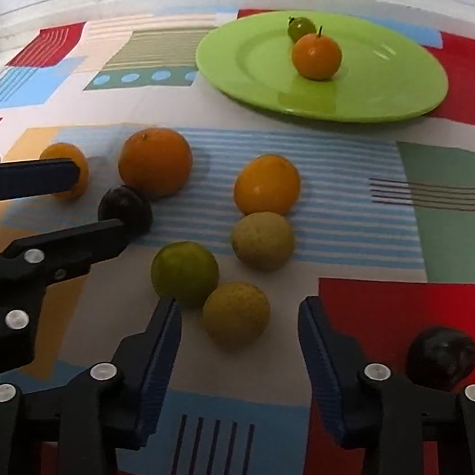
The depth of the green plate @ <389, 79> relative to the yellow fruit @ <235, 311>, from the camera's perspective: farther.
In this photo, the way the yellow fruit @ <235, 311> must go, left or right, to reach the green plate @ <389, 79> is right.
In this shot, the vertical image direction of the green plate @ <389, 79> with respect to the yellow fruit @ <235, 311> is up.
